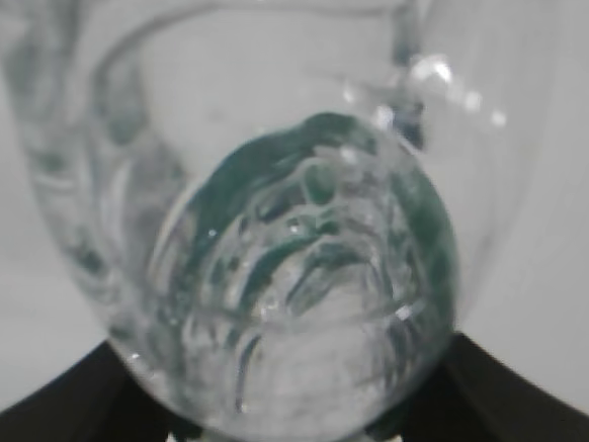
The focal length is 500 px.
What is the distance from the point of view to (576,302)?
1.020 ft

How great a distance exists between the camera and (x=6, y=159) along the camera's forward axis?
0.761ft

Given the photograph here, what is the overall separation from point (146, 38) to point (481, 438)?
0.260 m

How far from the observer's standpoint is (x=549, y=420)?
0.228 ft

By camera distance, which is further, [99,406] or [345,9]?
[345,9]

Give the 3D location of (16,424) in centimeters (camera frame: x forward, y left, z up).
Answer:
(6.6, 3.7, -2.7)

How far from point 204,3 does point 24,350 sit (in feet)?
0.707

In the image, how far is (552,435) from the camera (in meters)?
0.066

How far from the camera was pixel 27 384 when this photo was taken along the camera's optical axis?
0.277 m

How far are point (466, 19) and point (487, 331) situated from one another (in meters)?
0.191

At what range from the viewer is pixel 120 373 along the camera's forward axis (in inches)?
3.18

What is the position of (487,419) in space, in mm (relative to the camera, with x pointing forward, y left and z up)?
(70, -26, -27)

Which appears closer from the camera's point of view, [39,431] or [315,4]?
[39,431]

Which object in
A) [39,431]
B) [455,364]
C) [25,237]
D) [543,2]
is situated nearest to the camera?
[39,431]

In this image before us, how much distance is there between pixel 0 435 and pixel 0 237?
0.677 feet

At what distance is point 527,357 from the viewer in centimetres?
31.6

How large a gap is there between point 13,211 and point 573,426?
248 mm

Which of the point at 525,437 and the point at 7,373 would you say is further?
the point at 7,373

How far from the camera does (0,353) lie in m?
0.257

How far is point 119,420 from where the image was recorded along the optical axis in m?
0.075

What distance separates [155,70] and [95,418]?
0.739 feet

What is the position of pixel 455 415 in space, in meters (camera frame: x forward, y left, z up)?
(0.078, -0.025, -0.030)

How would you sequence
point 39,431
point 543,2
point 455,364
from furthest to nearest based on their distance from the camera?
point 543,2 > point 455,364 > point 39,431
